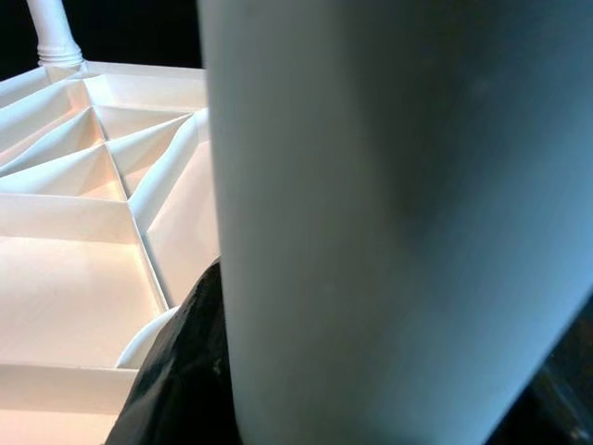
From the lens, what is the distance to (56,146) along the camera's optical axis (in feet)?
0.963

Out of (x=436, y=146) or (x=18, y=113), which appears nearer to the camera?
(x=436, y=146)

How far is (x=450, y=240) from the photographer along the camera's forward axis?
0.046 metres

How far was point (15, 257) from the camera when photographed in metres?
0.208

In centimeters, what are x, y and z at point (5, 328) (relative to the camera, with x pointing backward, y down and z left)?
(-17.4, 5.1, 13.6)

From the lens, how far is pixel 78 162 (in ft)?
0.842

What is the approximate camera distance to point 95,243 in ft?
0.723

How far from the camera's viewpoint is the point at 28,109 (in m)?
0.341

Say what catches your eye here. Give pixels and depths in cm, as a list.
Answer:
- leg (389, 213): 4.4 cm

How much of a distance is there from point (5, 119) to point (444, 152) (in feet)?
1.316

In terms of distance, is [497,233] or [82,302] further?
[82,302]

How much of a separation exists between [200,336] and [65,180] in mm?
238

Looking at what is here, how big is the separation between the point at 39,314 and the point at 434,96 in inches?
8.24

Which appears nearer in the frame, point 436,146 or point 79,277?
point 436,146

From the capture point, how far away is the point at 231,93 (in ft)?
0.144

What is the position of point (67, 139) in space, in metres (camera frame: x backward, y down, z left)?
(-0.301, -0.064, 0.187)

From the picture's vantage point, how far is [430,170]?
4.2 cm
